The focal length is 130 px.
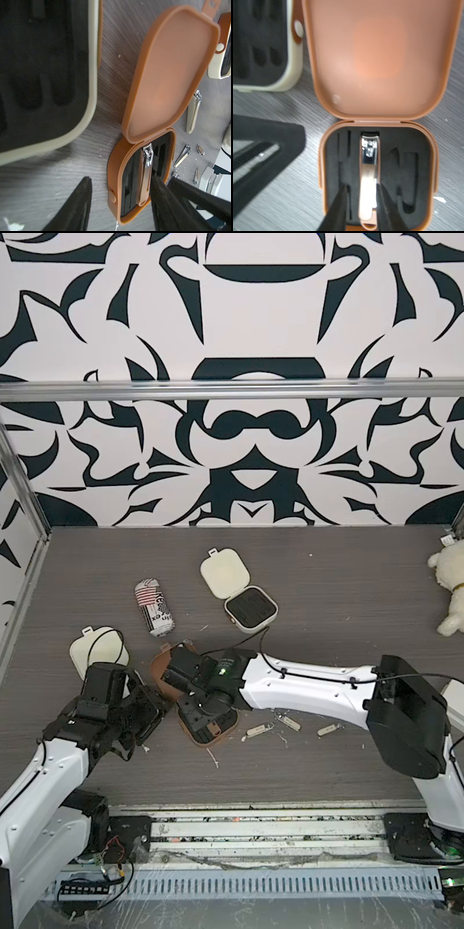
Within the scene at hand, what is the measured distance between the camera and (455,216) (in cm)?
12.1

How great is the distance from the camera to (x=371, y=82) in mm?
100

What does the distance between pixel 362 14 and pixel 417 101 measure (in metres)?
0.069

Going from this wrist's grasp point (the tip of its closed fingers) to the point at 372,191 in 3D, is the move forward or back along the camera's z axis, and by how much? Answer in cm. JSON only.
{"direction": "forward", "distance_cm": 1.8}

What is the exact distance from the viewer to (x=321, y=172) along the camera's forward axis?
12.4cm

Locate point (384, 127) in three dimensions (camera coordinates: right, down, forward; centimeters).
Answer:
(3.1, 0.9, 10.7)

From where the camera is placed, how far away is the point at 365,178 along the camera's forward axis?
0.113 m

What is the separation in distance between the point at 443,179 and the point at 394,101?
3.78 inches

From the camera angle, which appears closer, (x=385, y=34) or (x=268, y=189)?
(x=385, y=34)

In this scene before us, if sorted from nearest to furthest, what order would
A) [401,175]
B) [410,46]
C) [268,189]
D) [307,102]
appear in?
[410,46]
[401,175]
[307,102]
[268,189]

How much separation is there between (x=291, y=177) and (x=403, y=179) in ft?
0.393

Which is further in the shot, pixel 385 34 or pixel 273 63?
pixel 273 63

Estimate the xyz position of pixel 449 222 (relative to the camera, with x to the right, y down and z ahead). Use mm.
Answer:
(108, 106, 122)

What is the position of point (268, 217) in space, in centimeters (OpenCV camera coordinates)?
(-9.1, 11.0, 16.5)

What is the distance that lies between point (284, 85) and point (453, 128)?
16.2 centimetres

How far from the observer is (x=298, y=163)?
0.491 feet

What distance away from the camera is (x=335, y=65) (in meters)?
0.102

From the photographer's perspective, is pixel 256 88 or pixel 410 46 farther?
pixel 256 88

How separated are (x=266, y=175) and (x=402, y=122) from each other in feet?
0.306

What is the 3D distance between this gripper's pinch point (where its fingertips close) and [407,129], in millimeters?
55

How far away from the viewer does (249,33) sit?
0.134 meters

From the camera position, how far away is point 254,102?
15.1 centimetres

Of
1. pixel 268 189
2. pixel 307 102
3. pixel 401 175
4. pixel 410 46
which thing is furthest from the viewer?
pixel 268 189

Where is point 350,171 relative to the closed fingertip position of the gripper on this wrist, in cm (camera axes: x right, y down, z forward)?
(-1.1, -0.3, 2.7)

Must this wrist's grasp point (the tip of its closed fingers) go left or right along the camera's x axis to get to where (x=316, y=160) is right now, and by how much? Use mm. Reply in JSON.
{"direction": "left", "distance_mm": 48}

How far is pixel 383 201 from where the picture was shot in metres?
0.073

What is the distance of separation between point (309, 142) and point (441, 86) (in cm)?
13.1
